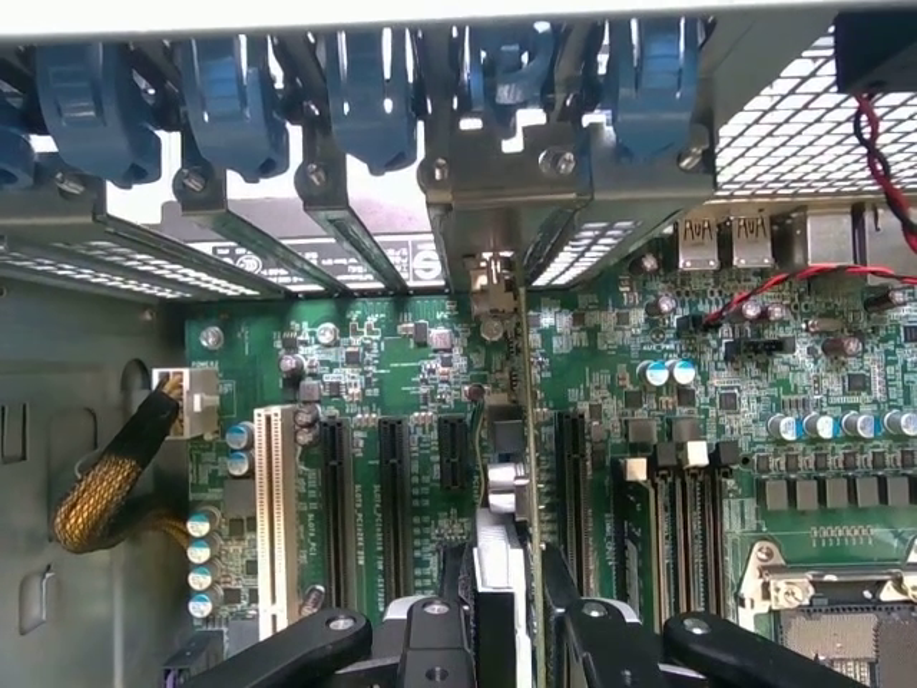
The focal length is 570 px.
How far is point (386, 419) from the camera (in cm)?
19.3
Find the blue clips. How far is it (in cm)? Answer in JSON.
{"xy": [364, 106], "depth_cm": 7.9}
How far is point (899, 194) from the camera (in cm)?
8.7
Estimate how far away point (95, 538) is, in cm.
13.6
